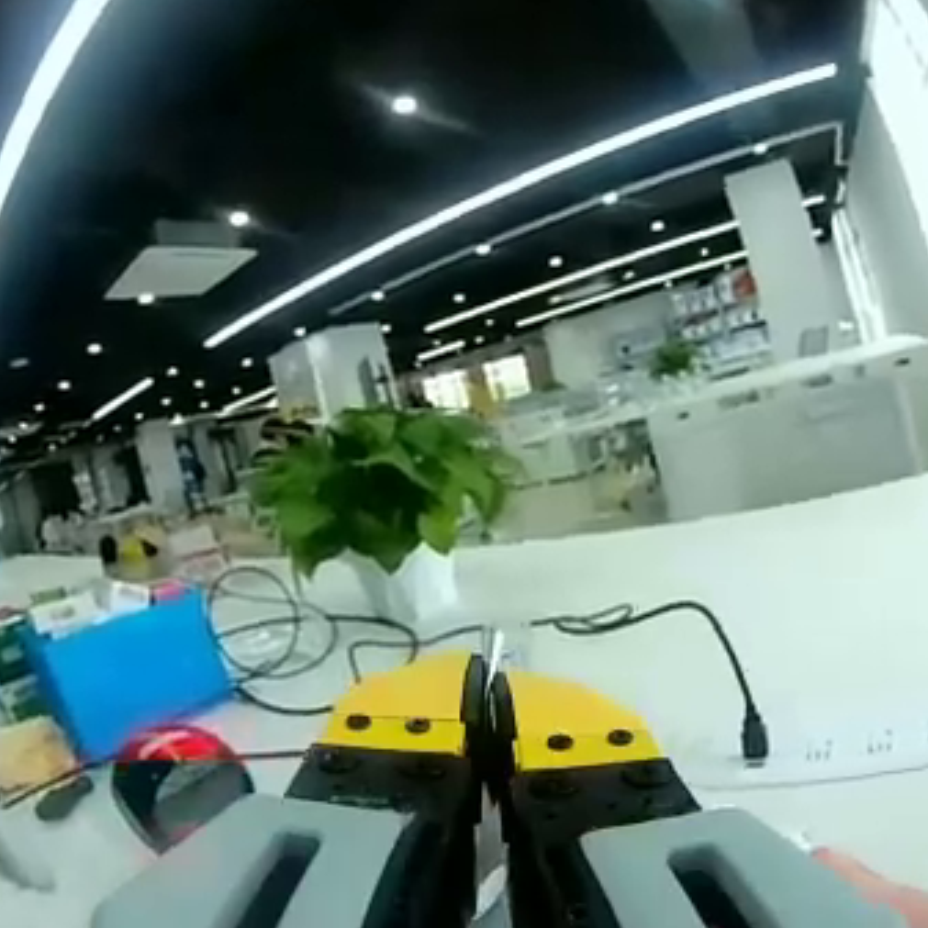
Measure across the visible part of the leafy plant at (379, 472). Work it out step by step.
Real size ≈ 19.2 cm
Edge pixels: (344, 415), (422, 541)
Apparent size = sqrt((422 - 344)^2 + (541 - 415)^2) = 148 px
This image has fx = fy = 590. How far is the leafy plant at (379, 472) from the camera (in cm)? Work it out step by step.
Depth = focal length * real size / apparent size = 590 * 19.2 / 148 = 76.5 cm
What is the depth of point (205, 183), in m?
3.084
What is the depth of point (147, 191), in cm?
292.8
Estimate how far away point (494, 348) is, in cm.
473.1
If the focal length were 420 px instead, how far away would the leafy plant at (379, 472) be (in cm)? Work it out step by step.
Depth = focal length * real size / apparent size = 420 * 19.2 / 148 = 54.5 cm
